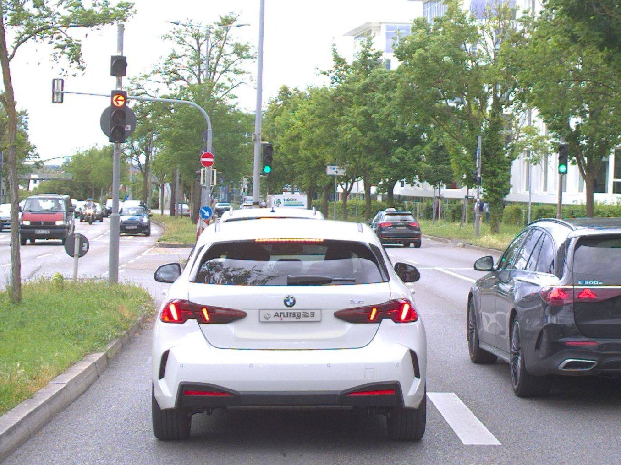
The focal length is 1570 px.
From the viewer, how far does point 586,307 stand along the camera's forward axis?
450 inches

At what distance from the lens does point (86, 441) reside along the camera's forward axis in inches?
407

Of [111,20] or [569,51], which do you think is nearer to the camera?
[111,20]

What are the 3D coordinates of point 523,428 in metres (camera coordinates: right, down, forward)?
(1.52, 1.40, 11.22)

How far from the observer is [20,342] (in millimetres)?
15040

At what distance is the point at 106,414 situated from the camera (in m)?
11.9

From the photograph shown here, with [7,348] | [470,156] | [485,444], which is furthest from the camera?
[470,156]

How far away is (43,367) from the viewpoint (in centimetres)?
1323

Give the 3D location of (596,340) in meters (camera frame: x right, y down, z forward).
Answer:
(2.06, 0.77, 11.25)

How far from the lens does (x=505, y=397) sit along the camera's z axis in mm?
13237

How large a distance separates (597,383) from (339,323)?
250 centimetres

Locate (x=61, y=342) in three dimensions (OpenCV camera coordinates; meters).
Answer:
(-2.34, 1.03, 14.80)

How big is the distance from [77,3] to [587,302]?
30.5 ft

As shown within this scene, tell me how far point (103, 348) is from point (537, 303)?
4662 mm

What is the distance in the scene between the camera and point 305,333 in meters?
9.83

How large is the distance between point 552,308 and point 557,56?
30.4m

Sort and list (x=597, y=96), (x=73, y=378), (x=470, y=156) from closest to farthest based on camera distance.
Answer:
(x=73, y=378) → (x=597, y=96) → (x=470, y=156)

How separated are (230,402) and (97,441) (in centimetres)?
118

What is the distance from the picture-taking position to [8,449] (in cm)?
936

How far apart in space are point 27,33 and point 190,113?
50139 millimetres

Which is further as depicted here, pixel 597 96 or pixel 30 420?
pixel 597 96

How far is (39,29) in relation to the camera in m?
19.5

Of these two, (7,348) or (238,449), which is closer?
(238,449)
